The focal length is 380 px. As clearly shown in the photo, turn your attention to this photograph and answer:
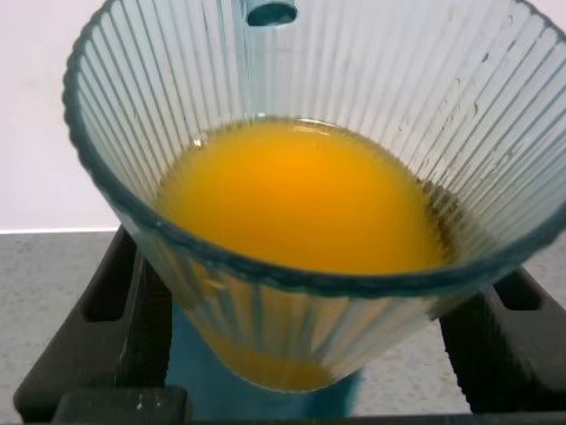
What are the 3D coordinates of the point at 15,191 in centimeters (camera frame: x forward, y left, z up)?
(41.8, 30.5, 2.4)

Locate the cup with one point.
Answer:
(339, 177)

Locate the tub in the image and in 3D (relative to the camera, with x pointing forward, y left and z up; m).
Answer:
(191, 361), at (0.356, 0.086, -0.141)

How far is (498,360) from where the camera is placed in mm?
77

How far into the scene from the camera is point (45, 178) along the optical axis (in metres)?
0.41

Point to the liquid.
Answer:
(297, 207)

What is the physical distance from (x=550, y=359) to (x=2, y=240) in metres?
0.55

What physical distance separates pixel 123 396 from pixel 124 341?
13 millimetres

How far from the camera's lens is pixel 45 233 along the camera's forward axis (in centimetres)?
46.0

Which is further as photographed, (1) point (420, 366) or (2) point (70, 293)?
(2) point (70, 293)

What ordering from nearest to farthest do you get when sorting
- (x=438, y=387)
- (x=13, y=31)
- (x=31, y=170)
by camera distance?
(x=13, y=31) < (x=438, y=387) < (x=31, y=170)

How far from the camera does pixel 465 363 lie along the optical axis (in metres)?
0.09

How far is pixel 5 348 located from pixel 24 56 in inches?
11.11

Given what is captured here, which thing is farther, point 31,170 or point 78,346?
point 31,170

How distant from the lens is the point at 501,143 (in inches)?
3.63

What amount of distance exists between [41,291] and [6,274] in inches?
2.20

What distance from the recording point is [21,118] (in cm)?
34.9

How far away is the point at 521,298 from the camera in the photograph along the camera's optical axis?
83 millimetres

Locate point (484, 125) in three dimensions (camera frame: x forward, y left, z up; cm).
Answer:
(9.7, -5.0, 2.2)

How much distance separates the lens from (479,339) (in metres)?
0.08
